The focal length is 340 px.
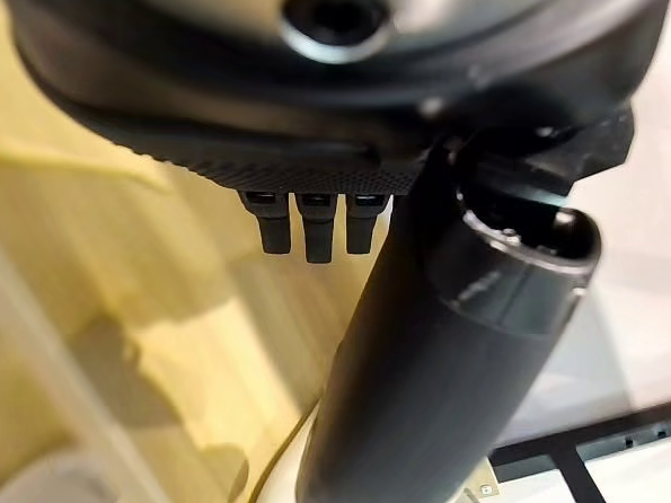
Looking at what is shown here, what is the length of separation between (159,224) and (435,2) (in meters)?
0.174

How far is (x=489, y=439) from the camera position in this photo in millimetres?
65

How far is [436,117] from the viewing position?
5.2 centimetres

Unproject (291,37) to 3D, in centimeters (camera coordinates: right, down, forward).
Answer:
(-0.6, -2.8, 4.5)

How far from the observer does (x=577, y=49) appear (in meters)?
0.043

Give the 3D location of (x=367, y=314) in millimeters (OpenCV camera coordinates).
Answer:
(6, 12, 66)

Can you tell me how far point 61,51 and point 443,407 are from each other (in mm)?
80

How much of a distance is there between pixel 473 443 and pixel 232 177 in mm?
73

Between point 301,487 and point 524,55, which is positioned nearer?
point 524,55

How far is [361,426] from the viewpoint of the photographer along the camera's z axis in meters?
0.069

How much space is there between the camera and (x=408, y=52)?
0.148ft

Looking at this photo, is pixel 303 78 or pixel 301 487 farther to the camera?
pixel 301 487

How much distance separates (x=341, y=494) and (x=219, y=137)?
8.1 centimetres

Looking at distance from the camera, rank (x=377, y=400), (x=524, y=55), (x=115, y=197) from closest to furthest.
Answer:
(x=524, y=55), (x=377, y=400), (x=115, y=197)

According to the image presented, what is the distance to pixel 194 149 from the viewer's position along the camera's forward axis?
2.47 inches

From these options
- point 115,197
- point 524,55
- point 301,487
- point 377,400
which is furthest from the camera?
point 115,197

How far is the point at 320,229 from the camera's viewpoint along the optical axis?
0.518ft

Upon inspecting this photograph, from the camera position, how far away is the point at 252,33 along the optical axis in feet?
0.145

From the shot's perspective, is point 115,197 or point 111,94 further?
point 115,197

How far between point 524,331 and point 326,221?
0.348 ft

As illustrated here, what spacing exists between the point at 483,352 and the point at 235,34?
58mm

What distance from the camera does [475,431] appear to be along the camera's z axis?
62 millimetres

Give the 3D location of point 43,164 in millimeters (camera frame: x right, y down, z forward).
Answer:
(-141, -42, 172)
